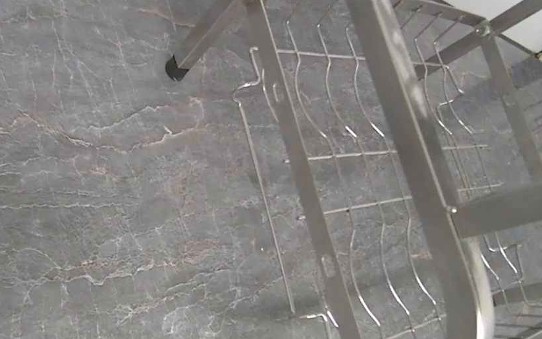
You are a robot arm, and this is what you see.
distance camera the point at <14, 250>
Answer: 211 millimetres.
In this picture, how far from the camera is the point at <366, 17>?
Answer: 221 millimetres.
Which one is less deep in the scene, the point at <266, 271> or the point at <23, 152>?
Answer: The point at <23, 152>.
which is nearer, the point at <5, 140> or the point at <249, 102>
Answer: The point at <5, 140>.
Quick one: depth of the point at <276, 257>?
Answer: 342 millimetres.
